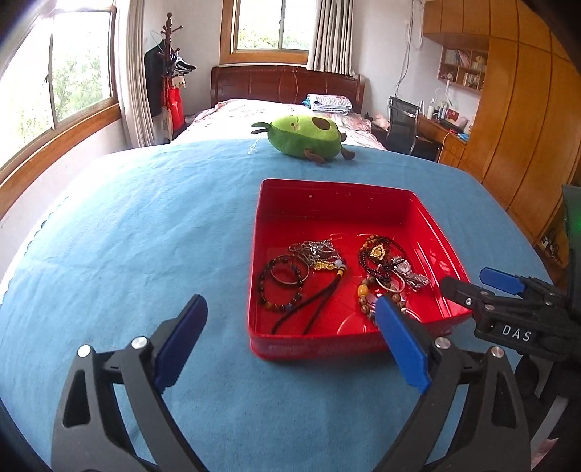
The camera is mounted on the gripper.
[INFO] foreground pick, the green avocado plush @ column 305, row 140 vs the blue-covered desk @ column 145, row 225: The blue-covered desk
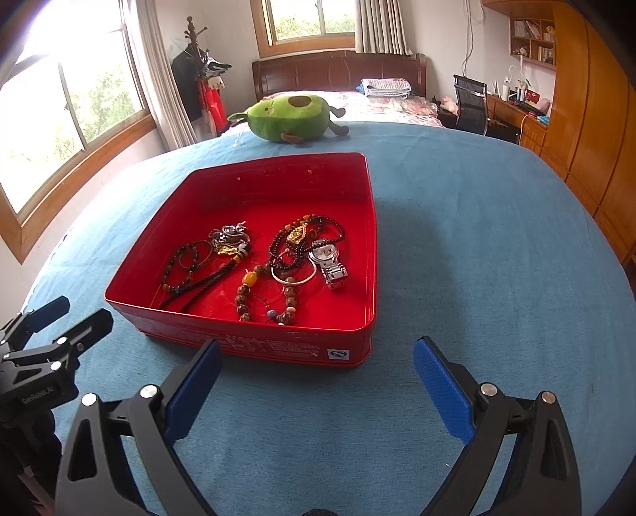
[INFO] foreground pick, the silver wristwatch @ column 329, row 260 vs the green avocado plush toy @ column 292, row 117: The silver wristwatch
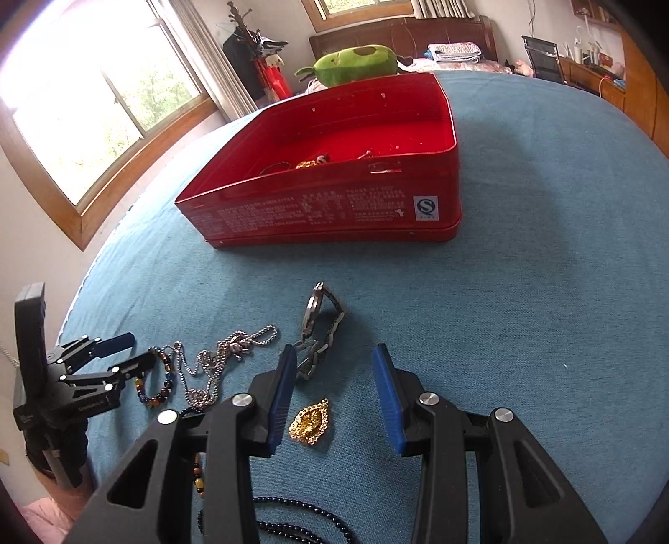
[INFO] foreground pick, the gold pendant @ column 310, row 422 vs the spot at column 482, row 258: The gold pendant @ column 310, row 422
